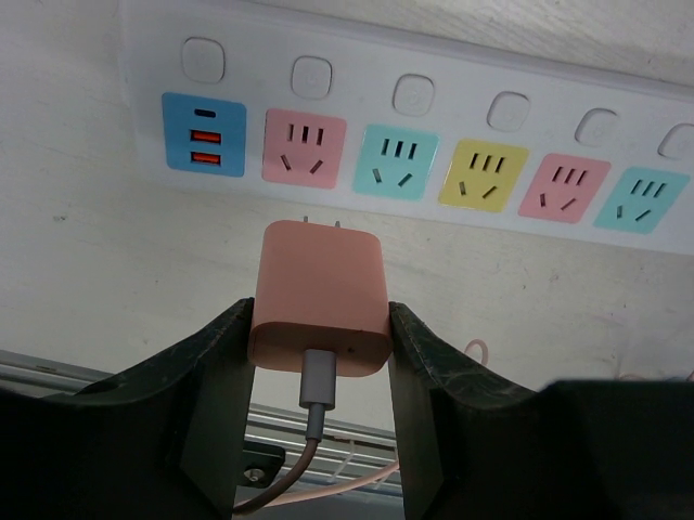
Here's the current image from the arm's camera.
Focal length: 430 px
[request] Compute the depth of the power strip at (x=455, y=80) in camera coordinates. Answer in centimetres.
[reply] 17.0 centimetres
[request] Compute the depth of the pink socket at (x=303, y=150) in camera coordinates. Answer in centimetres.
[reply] 18.6 centimetres
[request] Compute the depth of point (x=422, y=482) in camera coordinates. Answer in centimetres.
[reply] 8.4 centimetres
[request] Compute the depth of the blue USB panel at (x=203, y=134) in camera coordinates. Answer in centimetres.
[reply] 18.1 centimetres
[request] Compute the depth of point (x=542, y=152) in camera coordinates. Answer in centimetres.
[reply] 19.1 centimetres
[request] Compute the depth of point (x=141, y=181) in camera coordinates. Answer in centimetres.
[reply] 22.6 centimetres
